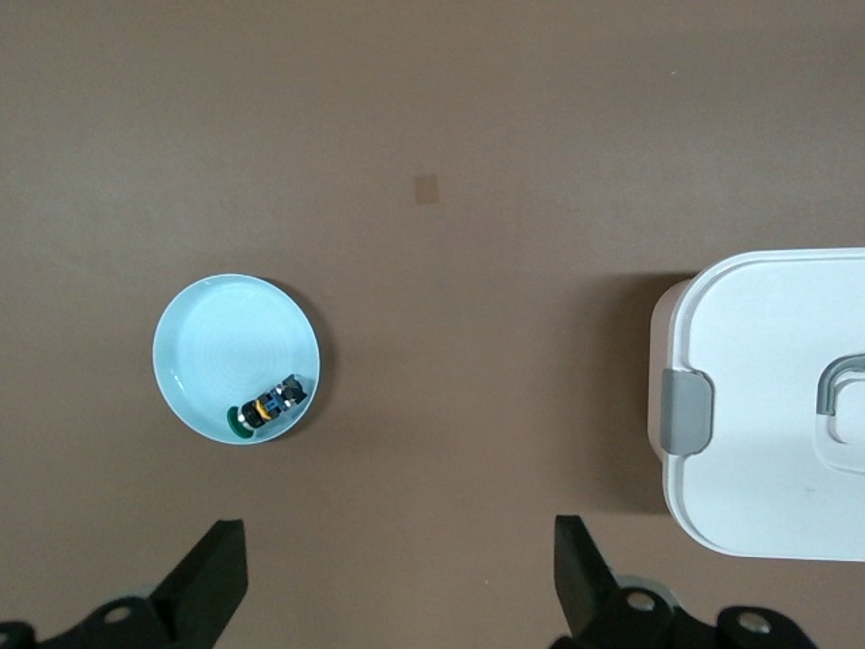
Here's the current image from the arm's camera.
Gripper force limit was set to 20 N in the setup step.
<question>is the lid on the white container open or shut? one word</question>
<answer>Shut</answer>
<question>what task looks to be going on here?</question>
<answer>Tabletop pick-and-place, probably with the toy</answer>
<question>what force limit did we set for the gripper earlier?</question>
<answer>20 N</answer>
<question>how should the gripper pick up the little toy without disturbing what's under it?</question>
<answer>Grasp it gently by its sides and lift straight up so the plate doesn't tip or slide.</answer>
<question>check: width of the light blue plate near (215, 340) < 11cm?</question>
<answer>no</answer>
